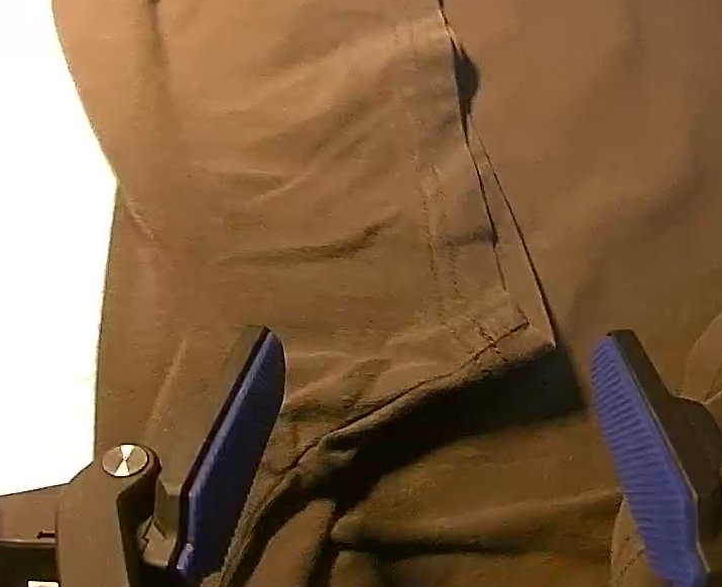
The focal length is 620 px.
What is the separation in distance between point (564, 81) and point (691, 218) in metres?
0.072

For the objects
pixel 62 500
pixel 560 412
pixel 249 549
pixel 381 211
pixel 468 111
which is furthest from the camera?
pixel 468 111

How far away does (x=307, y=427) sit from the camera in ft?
0.475

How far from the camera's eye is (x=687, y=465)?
7.4cm

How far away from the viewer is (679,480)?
7.2 centimetres

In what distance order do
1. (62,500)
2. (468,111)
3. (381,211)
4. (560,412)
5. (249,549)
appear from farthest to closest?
(468,111) > (381,211) > (560,412) > (249,549) > (62,500)

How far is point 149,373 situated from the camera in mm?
157

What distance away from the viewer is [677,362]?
0.161m

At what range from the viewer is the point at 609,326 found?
0.167m

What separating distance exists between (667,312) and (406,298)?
0.078m

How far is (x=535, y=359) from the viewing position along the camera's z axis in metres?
0.162

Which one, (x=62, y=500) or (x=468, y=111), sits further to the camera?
(x=468, y=111)

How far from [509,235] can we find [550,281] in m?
0.019

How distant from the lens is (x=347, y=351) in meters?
0.162

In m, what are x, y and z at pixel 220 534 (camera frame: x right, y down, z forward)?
(-0.020, 0.034, 0.080)

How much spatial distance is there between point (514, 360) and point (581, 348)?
0.096 feet

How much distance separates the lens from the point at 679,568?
6.6 cm

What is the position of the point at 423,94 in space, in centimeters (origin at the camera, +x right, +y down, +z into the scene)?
(2.1, -6.7, 20.2)

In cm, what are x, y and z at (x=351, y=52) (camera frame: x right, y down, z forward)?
(-0.5, -8.7, 21.4)

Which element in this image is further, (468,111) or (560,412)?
(468,111)

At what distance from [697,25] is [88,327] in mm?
272

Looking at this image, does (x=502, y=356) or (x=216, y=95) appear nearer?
(x=502, y=356)

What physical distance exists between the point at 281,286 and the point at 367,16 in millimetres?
121
